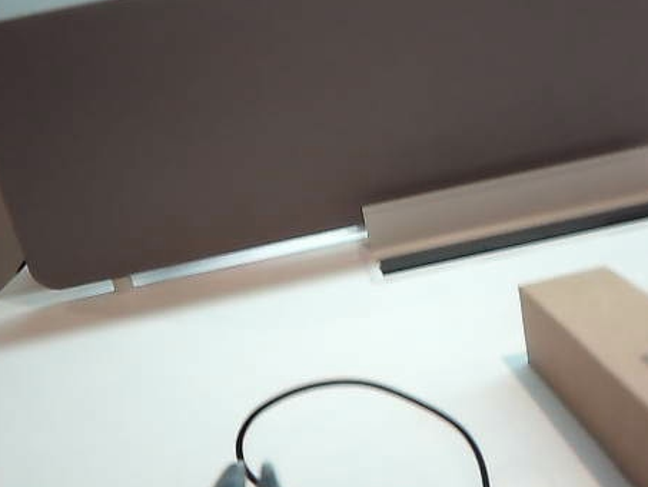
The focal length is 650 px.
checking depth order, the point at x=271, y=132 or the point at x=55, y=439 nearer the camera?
That would be the point at x=55, y=439.
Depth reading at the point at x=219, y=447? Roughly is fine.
That's 472 millimetres.
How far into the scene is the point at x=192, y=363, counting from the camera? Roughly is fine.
Approximately 609 millimetres.
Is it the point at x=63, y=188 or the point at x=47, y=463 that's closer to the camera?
I'd say the point at x=47, y=463.
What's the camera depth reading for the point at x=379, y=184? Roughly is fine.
I'd say 814 millimetres.
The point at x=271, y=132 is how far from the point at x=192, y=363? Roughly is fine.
About 303 millimetres.
